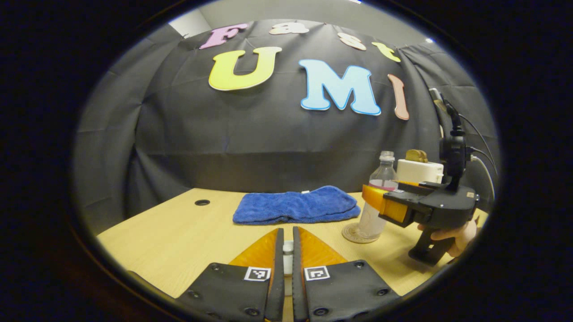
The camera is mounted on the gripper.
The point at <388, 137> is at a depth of 0.534 metres.
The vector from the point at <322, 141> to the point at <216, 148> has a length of 0.427 metres.
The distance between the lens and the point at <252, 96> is 0.520 metres.
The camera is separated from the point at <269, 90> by 0.524 metres.
